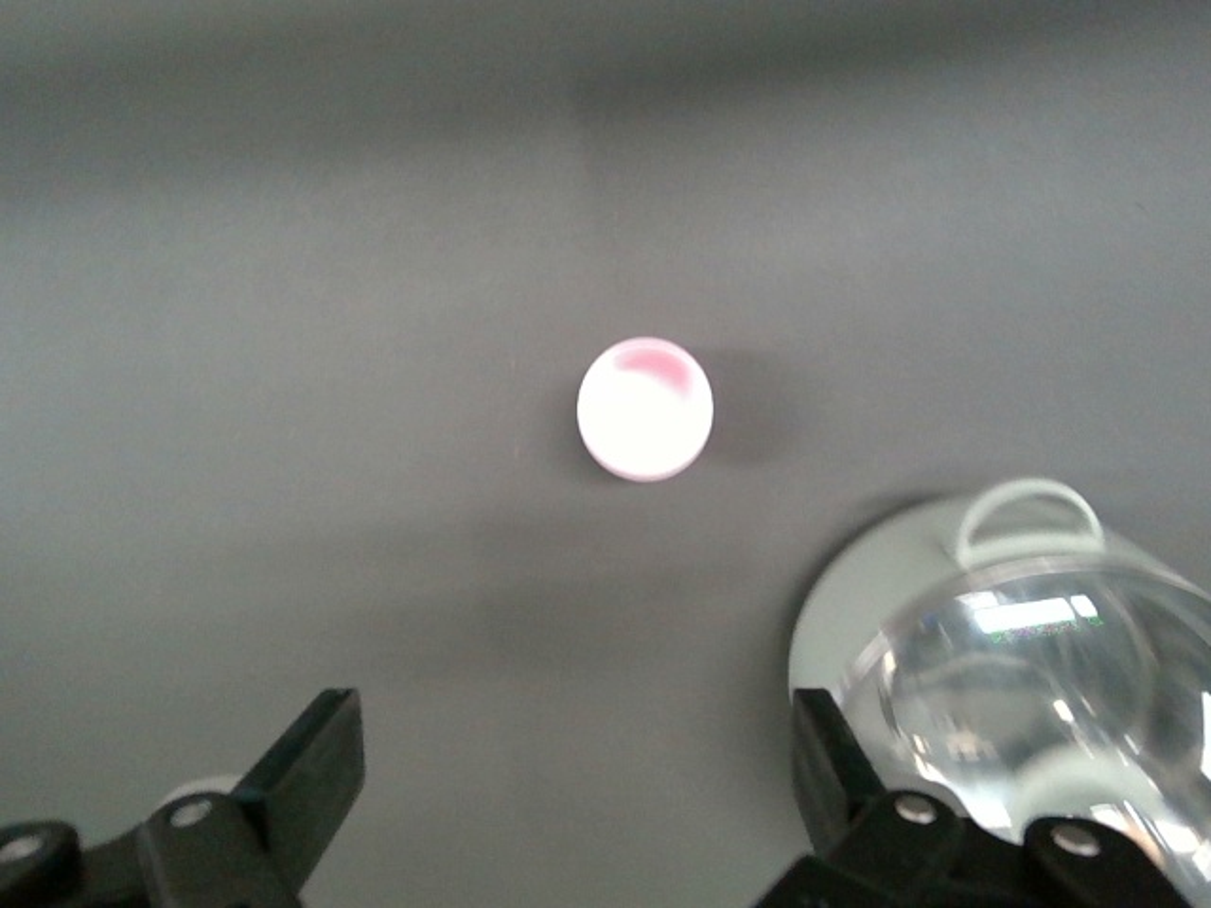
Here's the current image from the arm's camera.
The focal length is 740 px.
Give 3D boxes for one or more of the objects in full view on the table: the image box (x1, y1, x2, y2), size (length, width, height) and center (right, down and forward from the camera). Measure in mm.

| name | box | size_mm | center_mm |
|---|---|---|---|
| white round object | [577, 337, 713, 482] | [80, 79, 68] | [26, -31, 460] |

